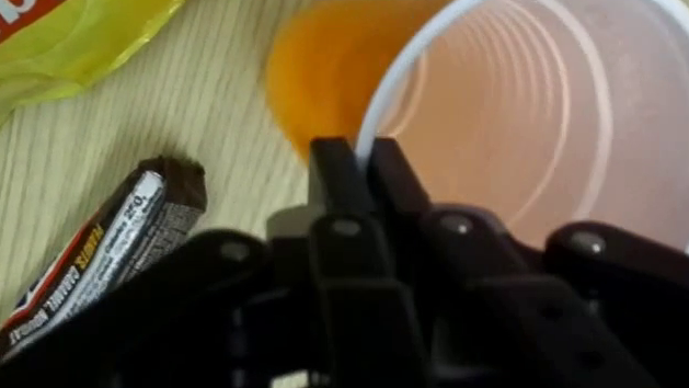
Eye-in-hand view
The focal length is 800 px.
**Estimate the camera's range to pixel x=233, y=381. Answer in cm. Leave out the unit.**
12.6

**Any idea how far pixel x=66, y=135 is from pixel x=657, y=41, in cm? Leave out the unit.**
19.2

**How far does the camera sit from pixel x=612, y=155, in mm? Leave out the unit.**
206

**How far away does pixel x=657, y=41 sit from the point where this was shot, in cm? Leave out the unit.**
18.0

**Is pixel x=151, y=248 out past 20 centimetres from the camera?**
Yes

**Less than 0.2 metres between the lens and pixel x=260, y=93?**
No

